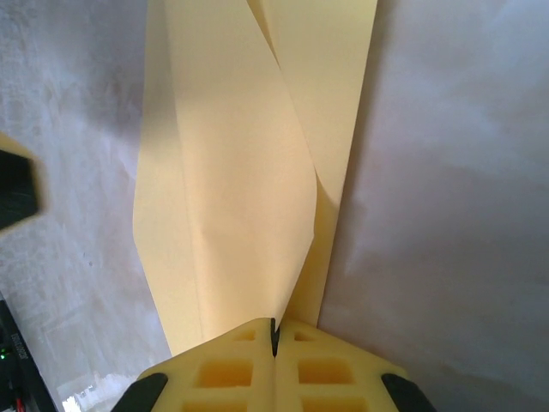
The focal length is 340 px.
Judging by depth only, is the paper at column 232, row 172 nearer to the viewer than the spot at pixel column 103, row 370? yes
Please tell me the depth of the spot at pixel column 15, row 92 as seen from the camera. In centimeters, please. 26.0 cm
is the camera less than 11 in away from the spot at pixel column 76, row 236 yes
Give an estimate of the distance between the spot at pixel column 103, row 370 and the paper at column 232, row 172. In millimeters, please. 174 mm
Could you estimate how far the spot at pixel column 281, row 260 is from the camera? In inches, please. 3.4 in
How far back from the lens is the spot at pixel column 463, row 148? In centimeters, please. 6.0 cm
